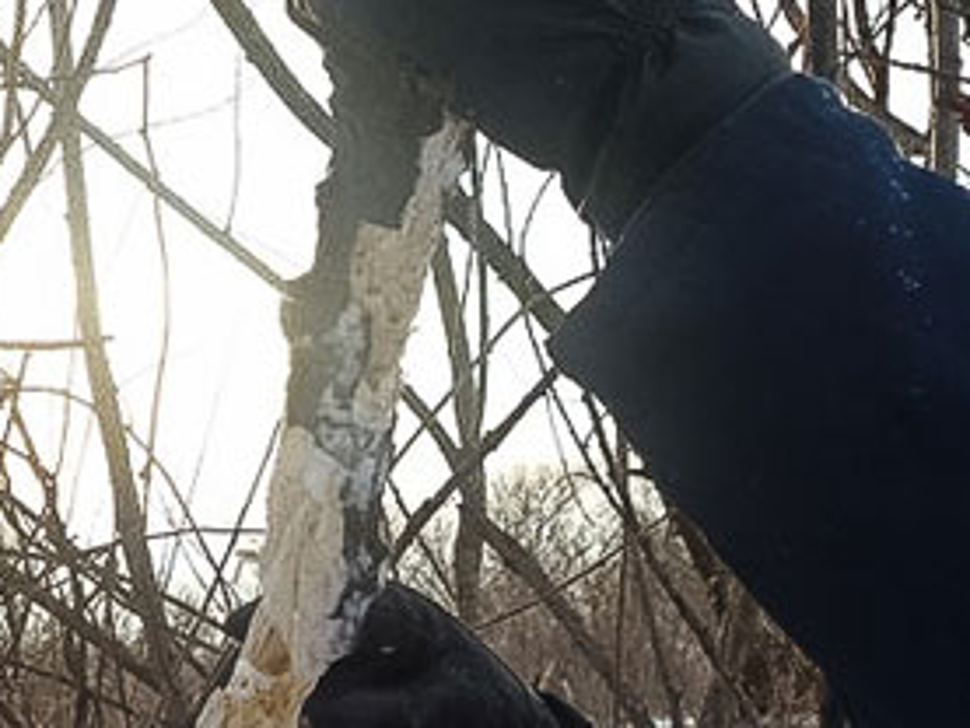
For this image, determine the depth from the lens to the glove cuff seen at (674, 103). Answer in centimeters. approx. 93.5 centimeters
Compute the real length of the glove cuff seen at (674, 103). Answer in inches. approx. 3.7 inches
